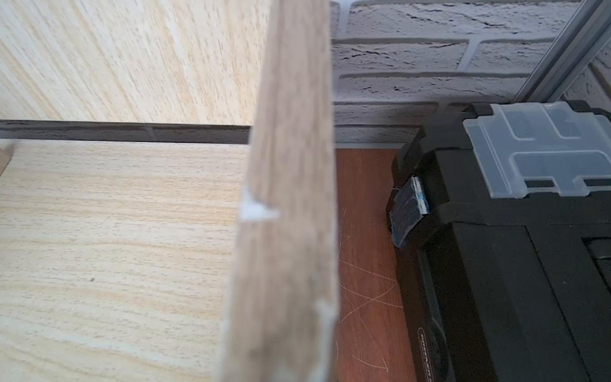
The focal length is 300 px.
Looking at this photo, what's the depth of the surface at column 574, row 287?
21.2 centimeters
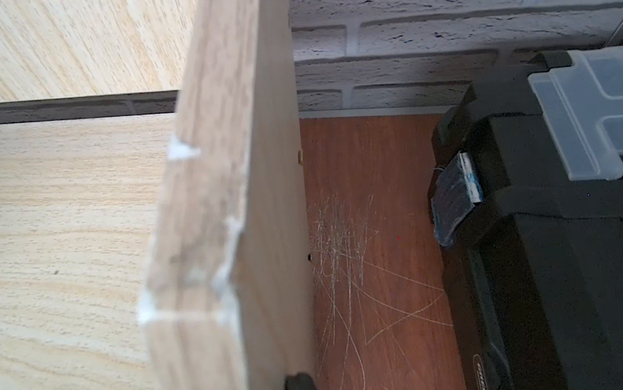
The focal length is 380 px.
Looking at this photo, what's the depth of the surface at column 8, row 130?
19.7 centimeters
